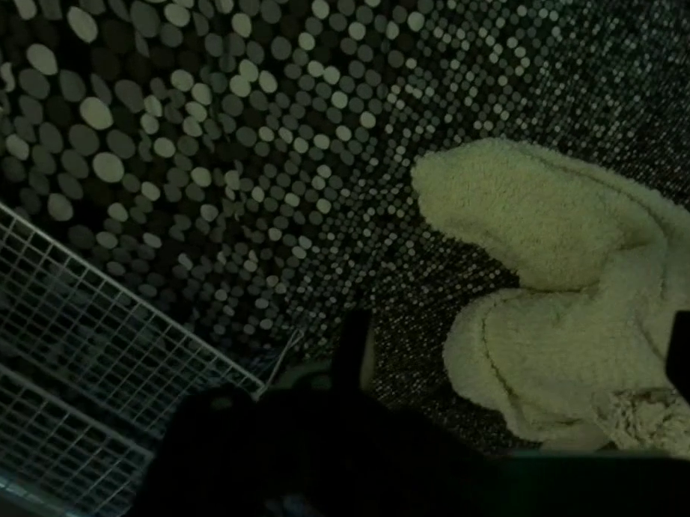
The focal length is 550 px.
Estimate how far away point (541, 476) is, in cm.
8.9
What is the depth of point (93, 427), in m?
1.130
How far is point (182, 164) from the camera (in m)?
0.822
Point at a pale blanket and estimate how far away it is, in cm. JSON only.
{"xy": [619, 260], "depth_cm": 67.9}
